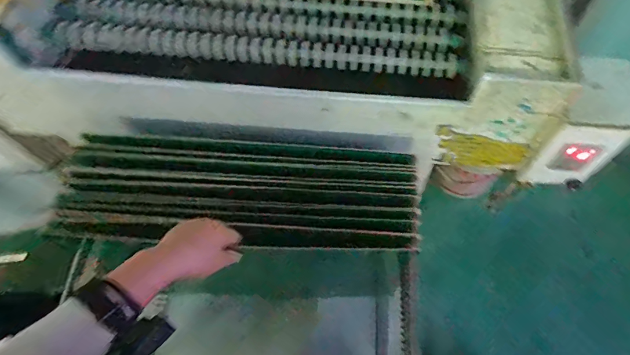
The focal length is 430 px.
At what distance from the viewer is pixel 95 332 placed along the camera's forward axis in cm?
50.5

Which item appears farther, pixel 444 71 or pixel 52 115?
pixel 52 115

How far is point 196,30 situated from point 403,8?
34.9 centimetres

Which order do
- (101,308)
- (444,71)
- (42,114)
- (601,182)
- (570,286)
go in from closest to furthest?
(101,308) → (444,71) → (42,114) → (570,286) → (601,182)

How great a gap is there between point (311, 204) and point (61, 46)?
497 mm

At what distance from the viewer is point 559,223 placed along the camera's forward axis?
1.54m

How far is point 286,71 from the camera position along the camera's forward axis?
72.9 centimetres

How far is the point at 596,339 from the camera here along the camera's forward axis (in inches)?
44.90

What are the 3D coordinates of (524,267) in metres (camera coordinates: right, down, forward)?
(0.818, 0.352, 1.568)

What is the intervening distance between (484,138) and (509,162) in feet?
0.30

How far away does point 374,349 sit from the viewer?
0.96m

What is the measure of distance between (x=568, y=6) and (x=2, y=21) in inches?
49.21

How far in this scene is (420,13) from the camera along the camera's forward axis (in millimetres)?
725

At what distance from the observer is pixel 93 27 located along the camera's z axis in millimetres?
761

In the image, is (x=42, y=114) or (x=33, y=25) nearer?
(x=33, y=25)

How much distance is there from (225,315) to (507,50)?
31.59 inches

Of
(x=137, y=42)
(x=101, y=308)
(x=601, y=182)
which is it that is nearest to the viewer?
(x=101, y=308)

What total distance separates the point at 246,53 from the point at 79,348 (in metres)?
0.46

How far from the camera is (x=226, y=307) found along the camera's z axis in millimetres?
1007

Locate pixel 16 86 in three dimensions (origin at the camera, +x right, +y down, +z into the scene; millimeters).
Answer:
(-499, -155, 807)

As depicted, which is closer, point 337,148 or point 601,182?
point 337,148

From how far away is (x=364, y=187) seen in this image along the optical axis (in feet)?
2.24

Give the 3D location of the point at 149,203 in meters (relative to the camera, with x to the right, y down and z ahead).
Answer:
(-0.252, 0.041, 0.710)
